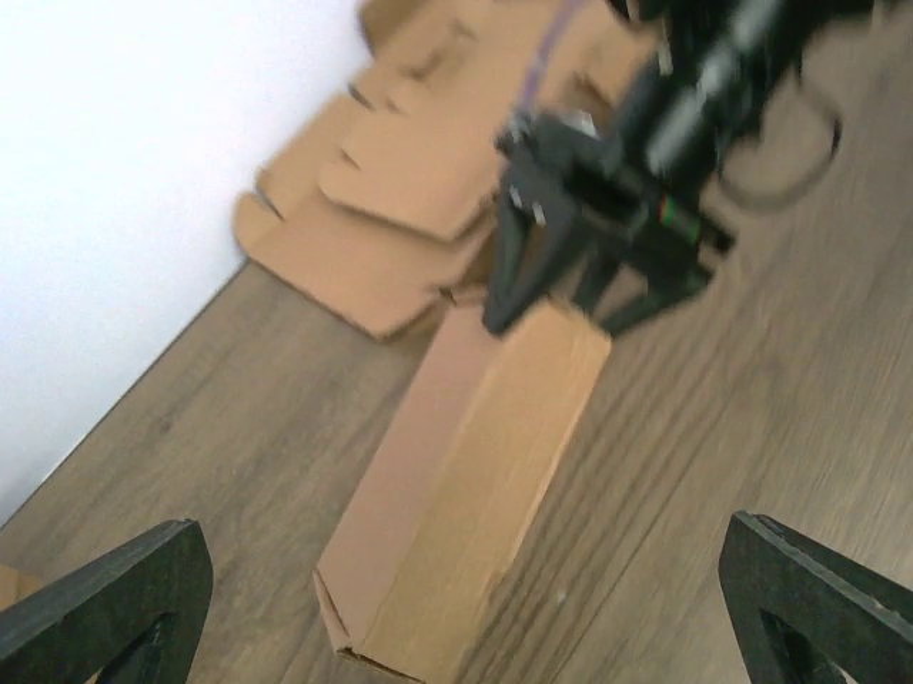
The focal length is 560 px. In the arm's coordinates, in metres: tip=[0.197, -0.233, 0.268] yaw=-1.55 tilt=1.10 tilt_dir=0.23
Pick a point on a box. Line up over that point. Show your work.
Box: at (435, 520)
Spot straight below the gripper: (655, 680)
Error right in the picture ≈ -0.069 m
Error up in the picture ≈ 0.055 m
Picture right, in the arm's axes = (cos(yaw), sin(yaw)) = (cos(-1.55), sin(-1.55)) = (0.021, -1.000)
Picture up, in the arm's axes = (-sin(yaw), cos(yaw)) = (1.000, 0.021)
Move = error right · picture right + error up · picture up = -0.069 · (0.021, -1.000) + 0.055 · (1.000, 0.021) = (0.054, 0.070) m
Goal = tip + move = (0.197, -0.233) + (0.054, 0.070) = (0.251, -0.163) m
Distance to move = √(0.054² + 0.070²) = 0.088 m
Lined up to begin with (within 0.02 m)? 0.088 ≥ 0.02, so no
